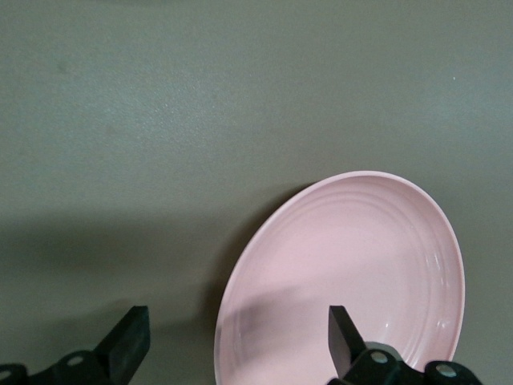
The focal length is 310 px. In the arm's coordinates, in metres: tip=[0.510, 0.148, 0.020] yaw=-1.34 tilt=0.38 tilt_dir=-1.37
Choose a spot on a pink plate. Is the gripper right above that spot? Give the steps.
Pink plate: pixel (353, 265)
Going straight down, the gripper lands at: (233, 304)
Error right in the image ≈ 0.096 m
Error up in the image ≈ 0.004 m
Image right, in the arm's axes = (cos(yaw), sin(yaw)) = (cos(-1.34), sin(-1.34)) = (0.229, -0.973)
Image up, in the arm's axes = (-sin(yaw), cos(yaw)) = (0.973, 0.229)
Move = error right · image right + error up · image up = 0.096 · (0.229, -0.973) + 0.004 · (0.973, 0.229) = (0.026, -0.092) m
Target = tip + move = (0.510, 0.148) + (0.026, -0.092) = (0.536, 0.056) m
Distance to move = √(0.026² + (-0.092)²) = 0.096 m
Lined up (within 0.02 m)? 0.096 ≥ 0.02, so no
